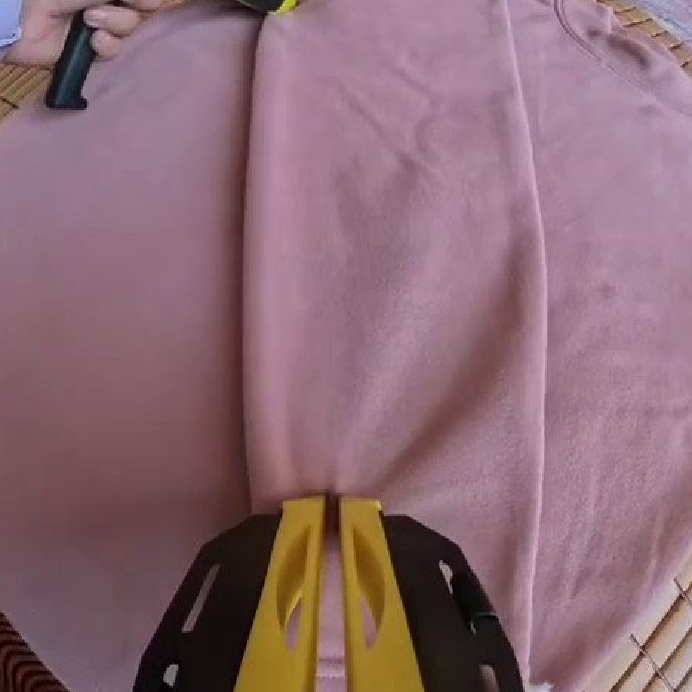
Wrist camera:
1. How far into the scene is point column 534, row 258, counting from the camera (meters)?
0.21 m
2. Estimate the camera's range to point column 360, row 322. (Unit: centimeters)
19 cm
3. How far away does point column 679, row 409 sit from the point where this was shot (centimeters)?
20 cm
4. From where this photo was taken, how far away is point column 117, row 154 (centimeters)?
22 cm
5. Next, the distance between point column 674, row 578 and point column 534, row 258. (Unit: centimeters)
19 cm
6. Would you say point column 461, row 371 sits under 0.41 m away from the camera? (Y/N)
Y
